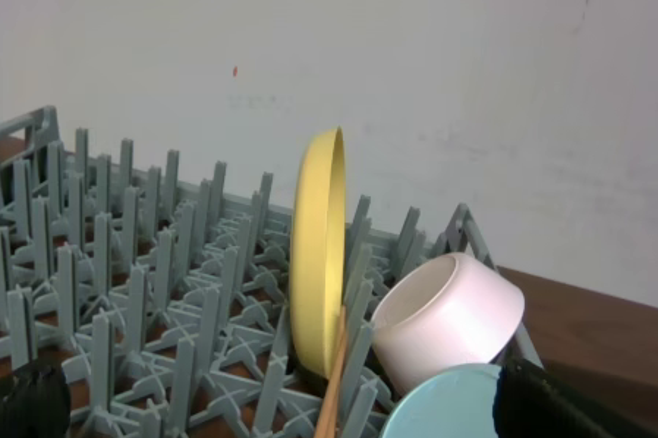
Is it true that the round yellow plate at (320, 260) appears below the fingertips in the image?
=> no
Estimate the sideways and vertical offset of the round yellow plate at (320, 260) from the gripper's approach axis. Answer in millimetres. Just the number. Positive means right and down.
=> [25, 69]
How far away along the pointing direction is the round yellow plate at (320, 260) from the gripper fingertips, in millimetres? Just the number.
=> 162
